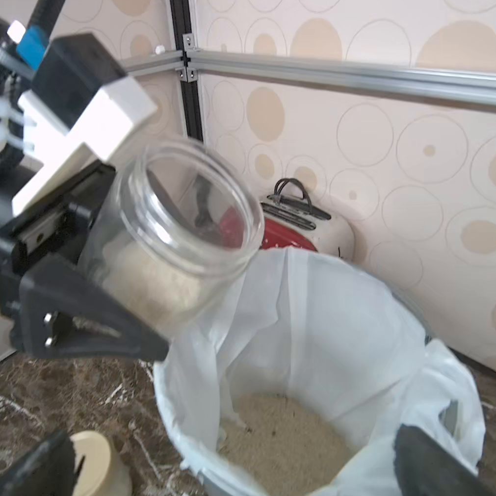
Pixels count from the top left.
<question>Seen from the reverse side of a transparent slide of this photo, which side of the jar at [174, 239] is the beige lid on: right or left?
A: right
B: left</question>
<answer>A: right</answer>
<question>Which of the beige lid or the jar would a right-to-left scan of the image pass over first?
A: the jar
B: the beige lid</question>
<answer>A: the jar</answer>
<question>Scanning the photo bottom row first and moving up, which gets encountered later, the jar or the beige lid?
A: the jar
B: the beige lid</question>
<answer>A: the jar</answer>
<question>Pulled directly away from the camera, would the jar lead the way ahead of the beige lid?
A: no
B: yes</question>
<answer>A: no</answer>
